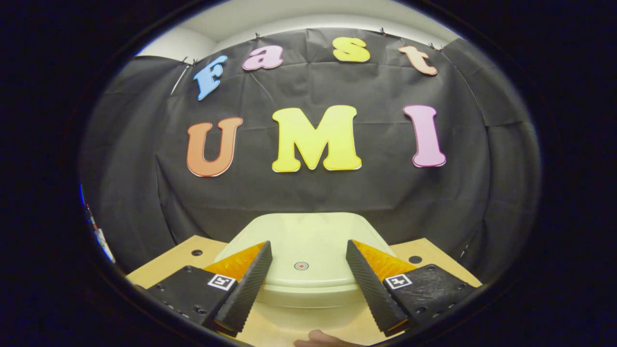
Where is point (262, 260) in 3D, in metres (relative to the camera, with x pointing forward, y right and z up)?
(0.115, -0.042, -0.083)

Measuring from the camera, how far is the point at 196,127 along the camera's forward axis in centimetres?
58.9

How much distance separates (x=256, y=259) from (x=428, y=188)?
66.9 centimetres

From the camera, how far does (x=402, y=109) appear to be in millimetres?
498

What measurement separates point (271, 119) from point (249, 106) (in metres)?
0.146

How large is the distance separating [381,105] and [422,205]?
1.664 feet

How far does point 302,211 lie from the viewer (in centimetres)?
61.2

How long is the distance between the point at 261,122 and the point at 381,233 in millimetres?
742

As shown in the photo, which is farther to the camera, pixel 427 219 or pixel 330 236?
pixel 427 219

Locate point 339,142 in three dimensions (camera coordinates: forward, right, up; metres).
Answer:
(0.578, 0.112, 0.160)

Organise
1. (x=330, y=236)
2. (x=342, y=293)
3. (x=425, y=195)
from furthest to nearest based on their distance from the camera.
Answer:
(x=425, y=195) > (x=330, y=236) > (x=342, y=293)

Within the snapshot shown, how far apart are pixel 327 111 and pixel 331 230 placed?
54.0 cm

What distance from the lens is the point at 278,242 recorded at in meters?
0.183

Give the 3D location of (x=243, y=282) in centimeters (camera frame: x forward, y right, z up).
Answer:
(6.9, -4.2, -7.4)

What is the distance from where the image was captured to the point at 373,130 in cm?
54.8

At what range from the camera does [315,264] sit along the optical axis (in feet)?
0.451

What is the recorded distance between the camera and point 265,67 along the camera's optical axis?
1.865ft

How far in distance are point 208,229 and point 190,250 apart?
0.178 metres

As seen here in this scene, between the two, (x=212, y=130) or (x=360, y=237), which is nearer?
(x=360, y=237)

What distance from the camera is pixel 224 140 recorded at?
0.603m

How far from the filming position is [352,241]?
14.6 centimetres

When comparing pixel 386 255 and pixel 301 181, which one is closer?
pixel 386 255

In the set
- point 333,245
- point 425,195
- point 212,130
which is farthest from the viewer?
point 212,130
